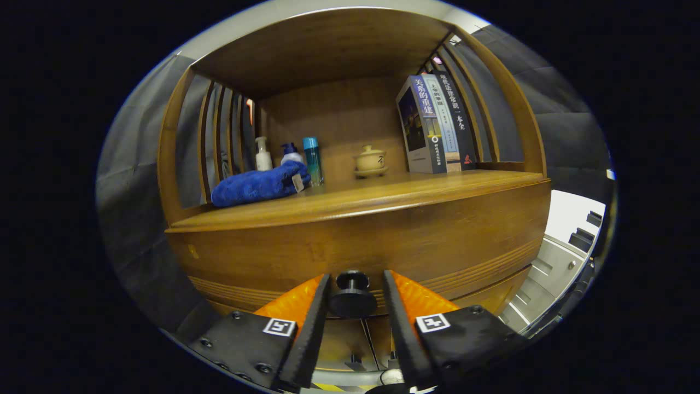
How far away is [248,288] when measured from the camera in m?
0.167

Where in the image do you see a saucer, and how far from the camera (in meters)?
[371, 173], 0.435 meters

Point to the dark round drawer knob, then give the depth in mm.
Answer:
(352,295), 121 mm

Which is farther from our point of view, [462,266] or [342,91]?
[342,91]

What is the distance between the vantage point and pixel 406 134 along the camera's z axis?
442 mm

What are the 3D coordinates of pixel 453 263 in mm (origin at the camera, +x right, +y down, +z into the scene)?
(104, 72, 160)

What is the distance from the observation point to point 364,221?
15.3 cm

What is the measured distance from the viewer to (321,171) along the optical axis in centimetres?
49.3

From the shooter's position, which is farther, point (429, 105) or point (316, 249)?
point (429, 105)

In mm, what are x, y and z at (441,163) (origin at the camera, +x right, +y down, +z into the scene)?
(174, -94, 321)

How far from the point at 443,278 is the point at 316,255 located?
138mm

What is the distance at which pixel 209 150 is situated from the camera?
0.284 metres

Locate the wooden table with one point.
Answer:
[350,200]

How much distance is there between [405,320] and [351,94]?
0.624 metres

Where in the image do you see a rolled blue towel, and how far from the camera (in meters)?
(257, 186), 0.275 meters

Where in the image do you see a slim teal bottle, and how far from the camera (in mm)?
[313, 160], 473 mm

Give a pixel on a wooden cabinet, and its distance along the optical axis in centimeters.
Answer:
(361, 241), 15.6 centimeters

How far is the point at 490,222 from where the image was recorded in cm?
15.5

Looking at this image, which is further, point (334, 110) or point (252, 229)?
point (334, 110)

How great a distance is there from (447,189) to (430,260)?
83 mm

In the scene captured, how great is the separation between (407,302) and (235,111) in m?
0.602

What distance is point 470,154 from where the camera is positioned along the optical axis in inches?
12.28

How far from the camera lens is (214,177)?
0.307m
